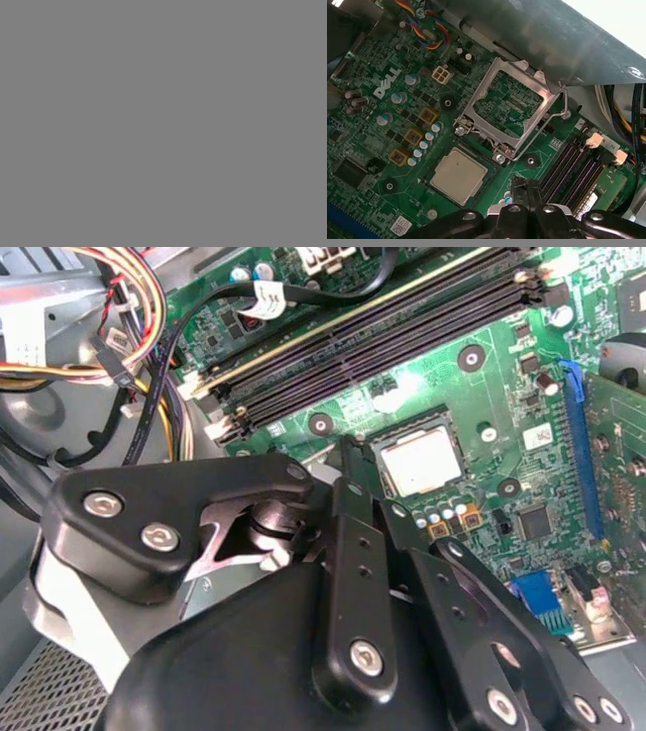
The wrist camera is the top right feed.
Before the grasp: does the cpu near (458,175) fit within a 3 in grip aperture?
Yes
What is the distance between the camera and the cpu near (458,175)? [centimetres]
Around 20 cm
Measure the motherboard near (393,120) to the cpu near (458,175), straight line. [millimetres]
Around 64 mm
